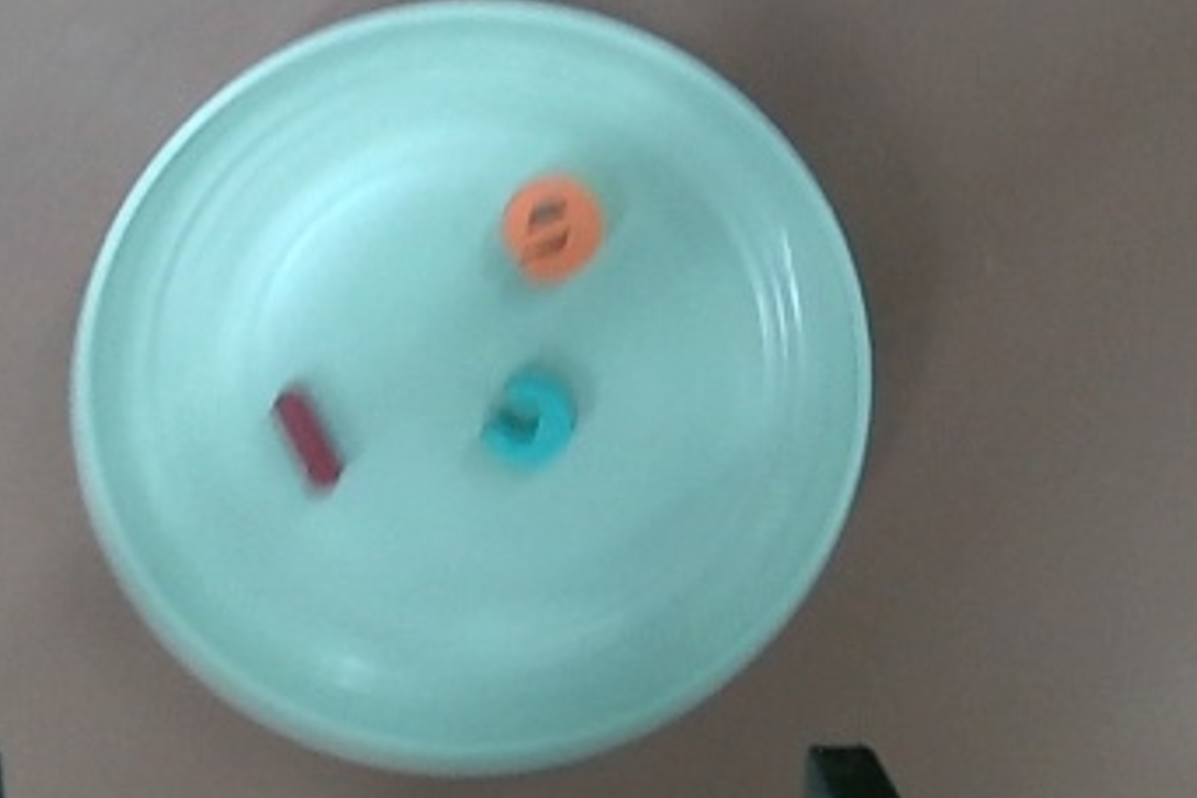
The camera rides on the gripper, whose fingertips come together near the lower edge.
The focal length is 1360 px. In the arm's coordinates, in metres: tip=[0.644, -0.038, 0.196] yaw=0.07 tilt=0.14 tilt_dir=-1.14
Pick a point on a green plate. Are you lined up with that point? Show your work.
Green plate: at (456, 614)
Spot straight below the gripper: (415, 344)
Error right in the picture ≈ 0.009 m
Error up in the picture ≈ -0.075 m
Picture right, in the arm's axes = (cos(yaw), sin(yaw)) = (cos(0.07), sin(0.07)) = (0.998, 0.070)
Picture up, in the arm's axes = (-sin(yaw), cos(yaw)) = (-0.070, 0.998)
Move = error right * picture right + error up * picture up = 0.009 * (0.998, 0.070) + (-0.075) * (-0.070, 0.998) = (0.014, -0.074) m
Goal = tip + move = (0.644, -0.038) + (0.014, -0.074) = (0.658, -0.112) m
Distance to move = sqrt(0.014^2 + (-0.074)^2) = 0.075 m
Lined up (within 0.02 m)? 0.075 >= 0.02, so no
